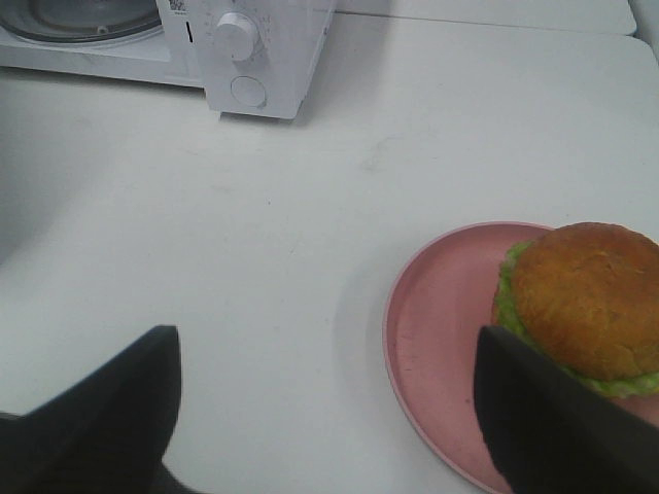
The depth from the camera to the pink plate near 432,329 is 36.8 centimetres.
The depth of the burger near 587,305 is 25.9 centimetres.
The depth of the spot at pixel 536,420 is 9.2 centimetres.
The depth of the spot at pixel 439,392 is 34.0 centimetres.
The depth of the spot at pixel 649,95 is 55.8 centimetres.
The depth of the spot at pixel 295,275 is 41.1 centimetres.
